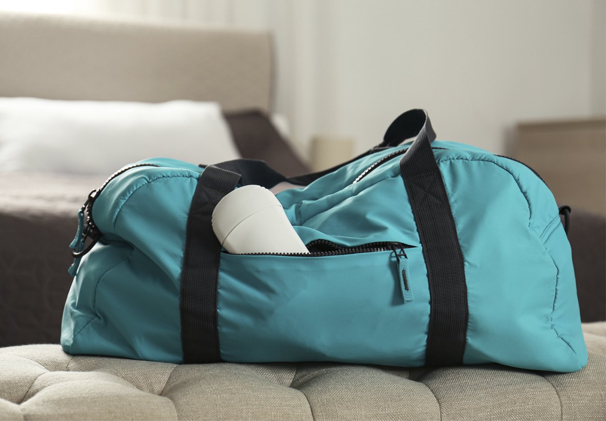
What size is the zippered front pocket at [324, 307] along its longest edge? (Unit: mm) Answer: 197 mm
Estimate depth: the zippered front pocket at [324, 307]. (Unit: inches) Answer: 31.2 in
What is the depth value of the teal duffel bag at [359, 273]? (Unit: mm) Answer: 798 mm
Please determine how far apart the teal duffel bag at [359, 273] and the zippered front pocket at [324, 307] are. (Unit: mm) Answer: 46 mm
